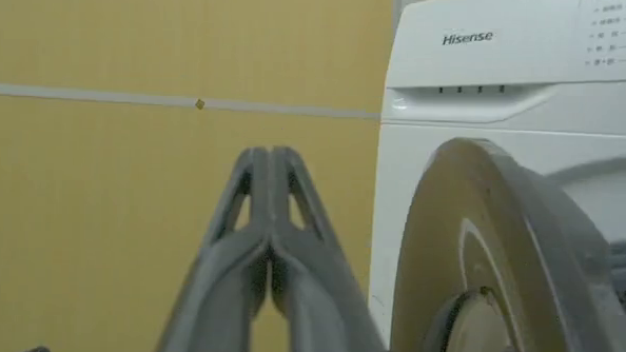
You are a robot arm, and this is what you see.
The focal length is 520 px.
> How far does the camera sit from the spot at pixel 384,211? Round it.
about 59 cm
> How far away from the viewer does the spot at pixel 265,124 sit? Round it.
about 110 cm
> What's the z-distance of the spot at pixel 591,85 from the camera? Round it.
about 41 cm
> Which lies at the greater depth: the spot at pixel 123,334 or the spot at pixel 3,3?
the spot at pixel 123,334
> Which has more distance from the camera: the spot at pixel 314,128 or the spot at pixel 560,2?
the spot at pixel 314,128
